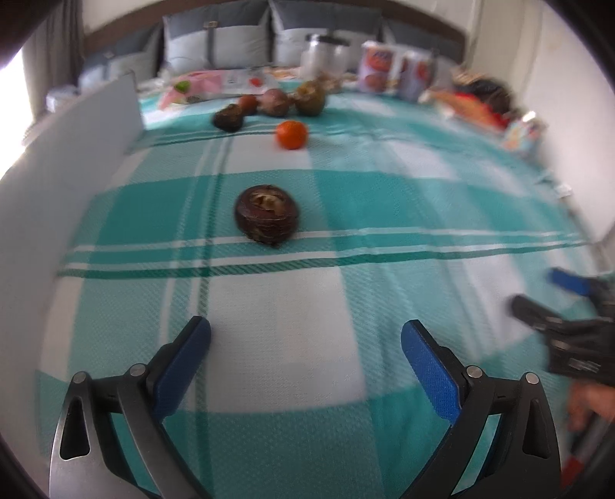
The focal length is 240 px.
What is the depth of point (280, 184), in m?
0.181
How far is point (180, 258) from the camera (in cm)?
13.5
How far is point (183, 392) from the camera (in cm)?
7.1
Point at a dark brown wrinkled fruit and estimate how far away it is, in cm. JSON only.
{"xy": [266, 217], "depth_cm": 13.4}
